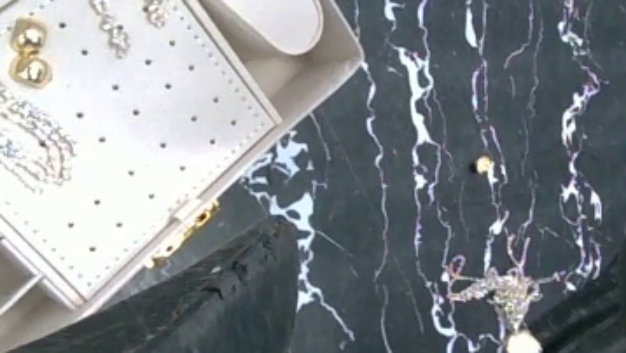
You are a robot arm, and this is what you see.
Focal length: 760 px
1. Compute the depth of the spot at (135,96) in camera coordinates. I need it in inches.
12.1 inches.
2. Compute the depth of the spot at (53,34) in camera coordinates. I need it in inches.
11.4 inches.
3. Compute the depth of the spot at (84,142) in camera coordinates. I need it in inches.
11.7 inches.
4. Compute the depth of the spot at (364,151) in camera coordinates. I need it in inches.
18.1 inches.
5. Compute the depth of the spot at (111,350) in camera coordinates. I need it in inches.
3.4 inches.
6. Compute the depth of the spot at (471,172) in camera coordinates. I need it in inches.
20.1 inches.
7. What's the distance to the spot at (572,48) from the camera position? I need it in inches.
22.1 inches.
8. Estimate the true distance between the spot at (471,172) and the spot at (572,48). I need it in inches.
5.7 inches.
